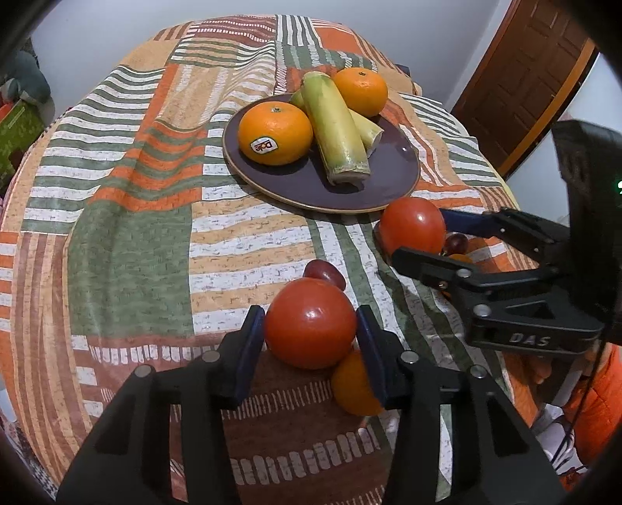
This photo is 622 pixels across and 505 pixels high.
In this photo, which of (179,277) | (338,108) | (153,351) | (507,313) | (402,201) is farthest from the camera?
(338,108)

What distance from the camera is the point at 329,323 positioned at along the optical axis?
0.103 metres

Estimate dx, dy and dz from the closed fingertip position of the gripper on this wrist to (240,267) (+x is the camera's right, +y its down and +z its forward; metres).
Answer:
(-0.045, -0.024, 0.016)

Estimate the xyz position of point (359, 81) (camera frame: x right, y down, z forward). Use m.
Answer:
(0.050, -0.180, 0.204)

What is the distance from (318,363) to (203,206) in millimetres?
136

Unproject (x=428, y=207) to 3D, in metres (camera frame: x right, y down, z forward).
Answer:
(0.081, -0.030, 0.150)

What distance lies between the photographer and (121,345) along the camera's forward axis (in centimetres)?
10.0

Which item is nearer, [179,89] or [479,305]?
[479,305]

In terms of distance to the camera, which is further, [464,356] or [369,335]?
[464,356]

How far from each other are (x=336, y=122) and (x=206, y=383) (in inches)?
7.63

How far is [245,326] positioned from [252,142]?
13.4 centimetres

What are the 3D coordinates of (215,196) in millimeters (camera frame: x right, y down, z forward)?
(-75, -42, 172)

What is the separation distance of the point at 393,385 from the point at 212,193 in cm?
17.3

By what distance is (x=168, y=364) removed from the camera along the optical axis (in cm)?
10.4

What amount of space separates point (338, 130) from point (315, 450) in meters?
0.217

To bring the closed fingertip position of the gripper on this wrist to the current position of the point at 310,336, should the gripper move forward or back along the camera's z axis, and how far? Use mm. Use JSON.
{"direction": "back", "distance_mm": 30}

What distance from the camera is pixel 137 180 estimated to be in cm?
15.7

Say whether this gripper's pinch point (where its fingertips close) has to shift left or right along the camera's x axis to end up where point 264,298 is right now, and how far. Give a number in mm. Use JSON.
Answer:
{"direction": "left", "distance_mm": 28}

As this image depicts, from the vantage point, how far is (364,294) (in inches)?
5.89

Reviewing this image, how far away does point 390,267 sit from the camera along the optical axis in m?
0.165

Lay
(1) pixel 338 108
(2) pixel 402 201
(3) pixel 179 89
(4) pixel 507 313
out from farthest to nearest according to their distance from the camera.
(3) pixel 179 89 > (1) pixel 338 108 > (2) pixel 402 201 > (4) pixel 507 313

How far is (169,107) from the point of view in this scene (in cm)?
20.5

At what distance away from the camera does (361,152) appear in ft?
0.583

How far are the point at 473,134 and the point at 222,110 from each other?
2187 mm

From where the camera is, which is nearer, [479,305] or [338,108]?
[479,305]

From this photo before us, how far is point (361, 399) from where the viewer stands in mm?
94

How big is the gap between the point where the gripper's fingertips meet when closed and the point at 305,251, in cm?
4.5
